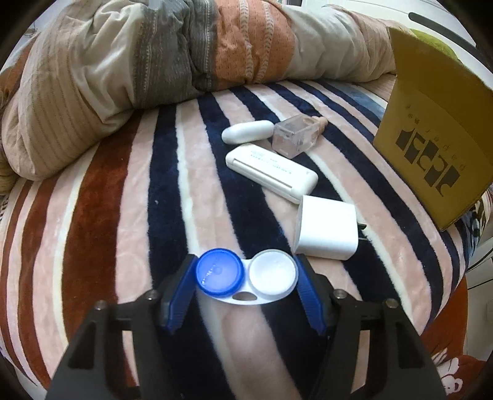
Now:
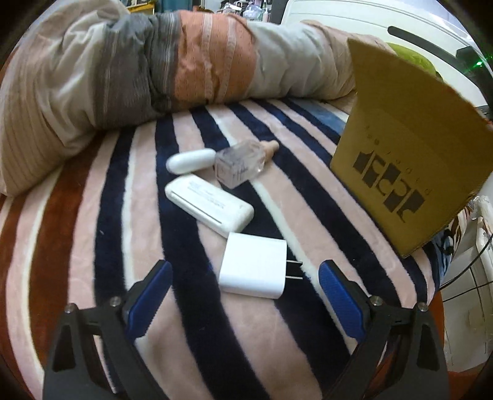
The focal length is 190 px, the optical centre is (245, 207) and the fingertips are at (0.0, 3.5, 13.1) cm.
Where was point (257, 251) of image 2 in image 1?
[329, 213]
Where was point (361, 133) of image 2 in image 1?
[402, 112]
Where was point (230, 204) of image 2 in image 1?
[297, 170]
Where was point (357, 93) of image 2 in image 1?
[397, 76]
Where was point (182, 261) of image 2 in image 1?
[251, 227]
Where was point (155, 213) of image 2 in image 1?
[216, 181]
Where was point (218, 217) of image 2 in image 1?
[288, 182]
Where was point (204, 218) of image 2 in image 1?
[272, 184]
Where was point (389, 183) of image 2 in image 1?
[429, 159]
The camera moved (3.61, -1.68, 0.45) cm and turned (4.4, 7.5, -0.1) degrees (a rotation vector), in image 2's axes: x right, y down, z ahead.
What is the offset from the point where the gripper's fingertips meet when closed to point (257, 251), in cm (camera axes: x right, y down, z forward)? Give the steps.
In image 1: (329, 213)
Lens distortion: too large to triangulate
Depth ≈ 12.6 cm
Right of the camera = (x - centre x) · depth / focal length = (257 - 245) · 12.6 / 190 = 0.8 cm
Down from the camera = (y - centre y) · depth / focal length = (251 - 207) · 12.6 / 190 = 2.9 cm
From the fingertips = (right, down, depth) - fingertips = (0.8, 2.9, 12.6) - (0.0, 3.5, 13.1) = (0.8, -0.6, -0.5) cm
Between the fingers? yes
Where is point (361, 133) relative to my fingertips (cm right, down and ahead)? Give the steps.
In image 1: (402, 112)
Lens distortion: too large to triangulate
Depth ≈ 16.5 cm
Right of the camera ≈ 12.5 cm
Down from the camera ≈ -8.0 cm
From the fingertips = (right, down, depth) - fingertips = (12.5, -8.0, 16.5) - (0.0, 3.5, 13.1) = (12.5, -11.5, 3.4) cm
Between the fingers? no
